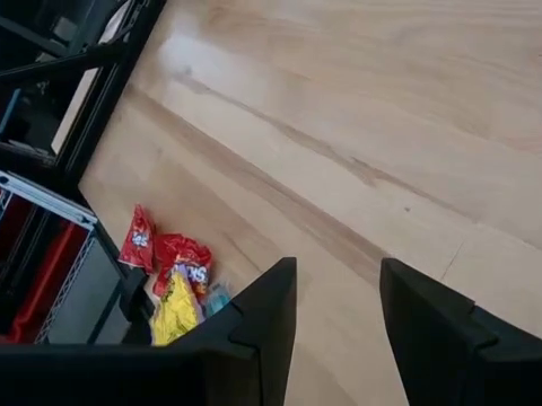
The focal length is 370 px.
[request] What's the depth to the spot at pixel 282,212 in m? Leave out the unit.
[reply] 0.312
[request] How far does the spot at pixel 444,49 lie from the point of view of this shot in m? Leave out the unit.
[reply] 0.249
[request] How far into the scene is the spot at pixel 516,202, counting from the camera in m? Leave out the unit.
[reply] 0.196
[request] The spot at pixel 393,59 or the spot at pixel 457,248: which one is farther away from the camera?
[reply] spot at pixel 393,59
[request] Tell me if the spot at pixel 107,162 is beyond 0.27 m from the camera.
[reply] Yes.
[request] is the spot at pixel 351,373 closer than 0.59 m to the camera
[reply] Yes.
